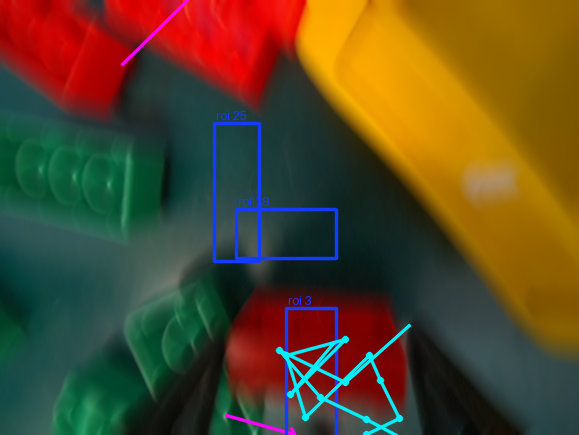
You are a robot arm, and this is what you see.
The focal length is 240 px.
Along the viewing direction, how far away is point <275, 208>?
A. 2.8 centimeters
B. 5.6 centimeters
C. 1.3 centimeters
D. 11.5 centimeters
D
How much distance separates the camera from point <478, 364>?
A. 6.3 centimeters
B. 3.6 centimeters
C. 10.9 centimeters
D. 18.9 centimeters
C
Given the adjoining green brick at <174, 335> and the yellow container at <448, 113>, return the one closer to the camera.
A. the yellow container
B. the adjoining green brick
A
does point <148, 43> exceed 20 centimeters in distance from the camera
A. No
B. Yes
A
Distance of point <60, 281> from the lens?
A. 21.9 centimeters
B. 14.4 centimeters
B
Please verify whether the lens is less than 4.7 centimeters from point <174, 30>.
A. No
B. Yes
A
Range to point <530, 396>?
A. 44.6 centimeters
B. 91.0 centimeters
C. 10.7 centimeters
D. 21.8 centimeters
C
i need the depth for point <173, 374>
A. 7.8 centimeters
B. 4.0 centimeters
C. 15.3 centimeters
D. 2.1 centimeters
A
